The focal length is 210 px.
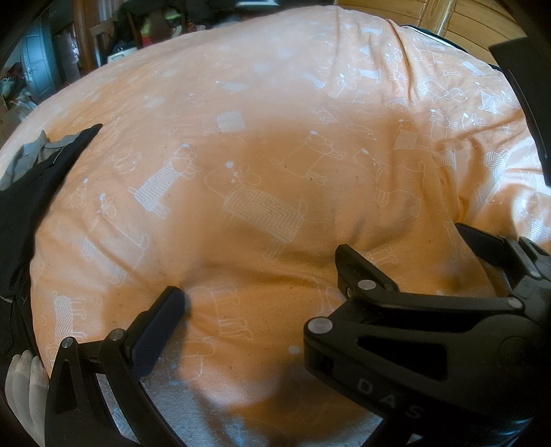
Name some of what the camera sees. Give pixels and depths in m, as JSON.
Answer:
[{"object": "rumpled orange cover", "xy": [275, 113], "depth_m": 0.155}]

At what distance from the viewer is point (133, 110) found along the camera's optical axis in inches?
6.83

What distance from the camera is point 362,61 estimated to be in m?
0.188

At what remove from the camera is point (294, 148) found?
13.5cm

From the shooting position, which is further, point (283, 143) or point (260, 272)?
point (283, 143)

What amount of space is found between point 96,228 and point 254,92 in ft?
0.592

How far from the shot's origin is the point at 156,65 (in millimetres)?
270

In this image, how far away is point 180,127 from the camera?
14.0 centimetres

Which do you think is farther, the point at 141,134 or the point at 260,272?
the point at 141,134

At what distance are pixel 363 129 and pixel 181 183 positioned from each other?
0.468 feet

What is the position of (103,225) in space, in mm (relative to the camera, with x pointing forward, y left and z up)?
(101, 107, 3)

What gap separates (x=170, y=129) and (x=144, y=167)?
41 millimetres

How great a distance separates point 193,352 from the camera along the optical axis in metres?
0.089

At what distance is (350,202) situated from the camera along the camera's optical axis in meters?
0.119

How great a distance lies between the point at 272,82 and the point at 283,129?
0.100 metres

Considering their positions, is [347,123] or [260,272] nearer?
[260,272]

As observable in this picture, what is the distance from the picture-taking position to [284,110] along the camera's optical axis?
0.159m

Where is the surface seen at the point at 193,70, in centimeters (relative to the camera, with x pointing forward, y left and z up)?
(22.5, 11.8, 23.2)
